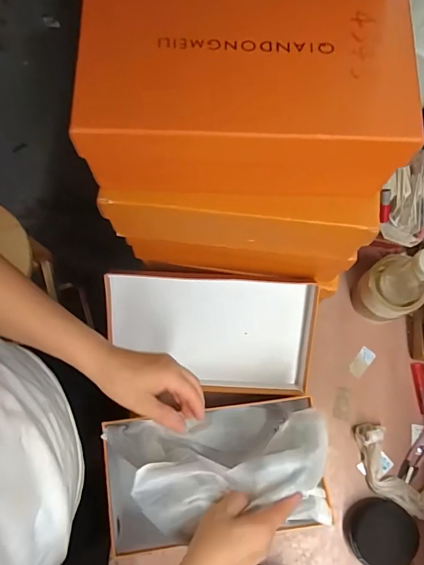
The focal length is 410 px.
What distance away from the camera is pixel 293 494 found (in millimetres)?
441

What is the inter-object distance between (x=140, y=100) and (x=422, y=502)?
684 mm

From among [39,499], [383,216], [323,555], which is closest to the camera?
[39,499]

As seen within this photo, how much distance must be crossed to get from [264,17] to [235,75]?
0.072 m

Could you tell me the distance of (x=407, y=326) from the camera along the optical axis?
644 millimetres

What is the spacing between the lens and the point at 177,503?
411 millimetres

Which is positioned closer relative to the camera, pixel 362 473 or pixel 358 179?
pixel 358 179

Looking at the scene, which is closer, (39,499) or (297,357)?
(39,499)

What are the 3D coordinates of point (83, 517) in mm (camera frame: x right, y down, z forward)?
(-246, 452, 734)

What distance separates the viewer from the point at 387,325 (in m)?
0.648

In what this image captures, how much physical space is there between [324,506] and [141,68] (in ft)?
1.918

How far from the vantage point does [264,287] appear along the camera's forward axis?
0.559m

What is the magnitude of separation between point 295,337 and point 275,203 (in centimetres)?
23.1

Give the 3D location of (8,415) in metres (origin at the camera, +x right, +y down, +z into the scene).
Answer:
(-0.168, 0.111, 0.325)

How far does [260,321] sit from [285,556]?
0.342 meters

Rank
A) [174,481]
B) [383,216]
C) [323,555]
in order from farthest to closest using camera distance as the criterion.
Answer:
[383,216], [323,555], [174,481]

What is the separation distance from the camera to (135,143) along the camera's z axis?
35.9 centimetres

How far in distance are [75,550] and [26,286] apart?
1.938 ft

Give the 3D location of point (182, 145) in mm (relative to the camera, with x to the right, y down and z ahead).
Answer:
(-24, -112, 358)

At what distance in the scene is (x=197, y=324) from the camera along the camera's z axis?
0.597 meters

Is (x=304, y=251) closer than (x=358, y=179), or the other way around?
(x=358, y=179)

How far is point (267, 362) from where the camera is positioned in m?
0.611

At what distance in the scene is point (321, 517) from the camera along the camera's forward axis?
1.573 ft
